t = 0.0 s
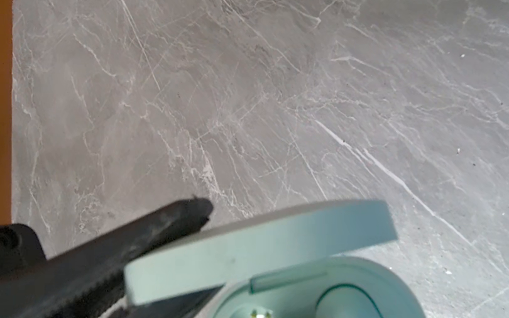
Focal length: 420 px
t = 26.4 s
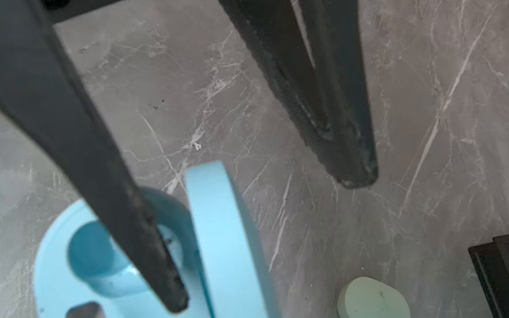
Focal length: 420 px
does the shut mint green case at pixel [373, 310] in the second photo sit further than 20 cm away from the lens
yes
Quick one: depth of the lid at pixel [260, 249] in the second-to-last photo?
around 7.4 cm
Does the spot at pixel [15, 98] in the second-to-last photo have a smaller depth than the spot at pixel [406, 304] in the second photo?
no
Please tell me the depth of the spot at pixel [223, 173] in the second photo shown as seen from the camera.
around 8.3 cm
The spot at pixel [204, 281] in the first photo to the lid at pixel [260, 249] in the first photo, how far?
around 1.2 cm
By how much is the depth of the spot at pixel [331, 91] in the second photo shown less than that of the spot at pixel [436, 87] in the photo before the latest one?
16.1 cm
